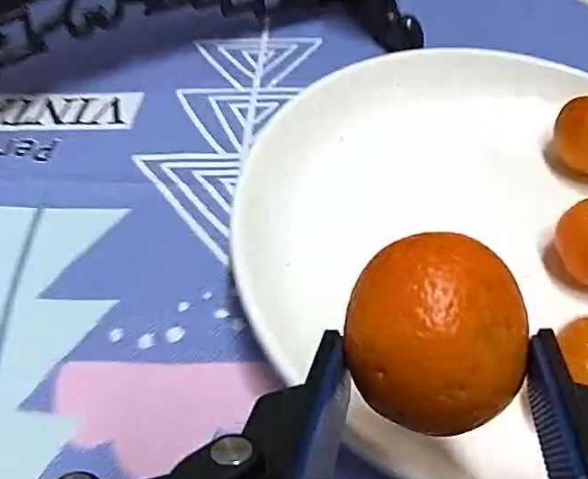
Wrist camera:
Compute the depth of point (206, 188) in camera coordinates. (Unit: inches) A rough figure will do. 11
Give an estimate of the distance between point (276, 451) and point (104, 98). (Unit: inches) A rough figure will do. 11
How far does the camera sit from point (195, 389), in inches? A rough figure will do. 8
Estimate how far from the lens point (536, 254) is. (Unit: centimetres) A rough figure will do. 23
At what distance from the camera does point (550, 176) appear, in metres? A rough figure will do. 0.26
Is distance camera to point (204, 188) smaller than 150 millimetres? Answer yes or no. no
